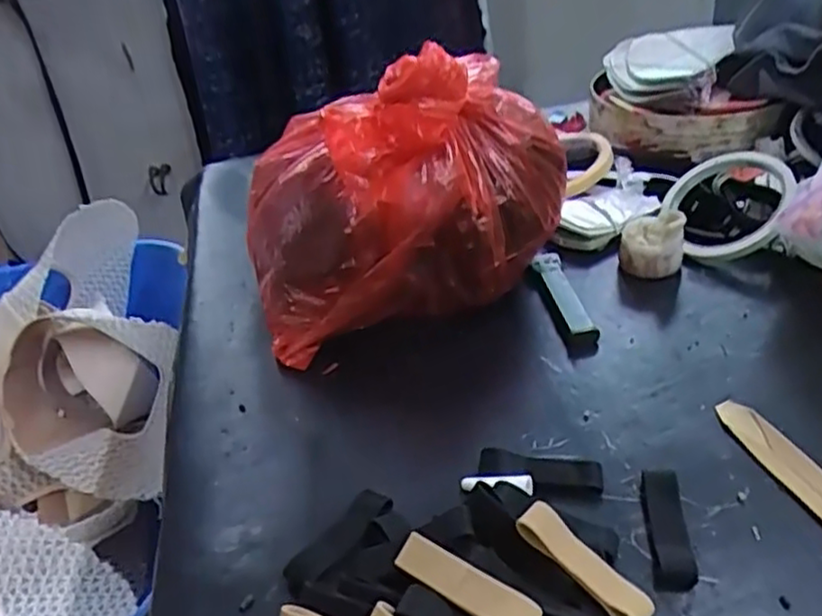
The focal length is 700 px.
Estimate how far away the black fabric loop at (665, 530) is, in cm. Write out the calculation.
Edges: (659, 470), (677, 591)
Actual size ≈ 5.6 cm
Size in the image = √((677 − 659)² + (591 − 470)²) = 122 px
Distance from the camera = focal length × actual size ÷ size in the image = 700 × 5.6 ÷ 122 = 32.1 cm
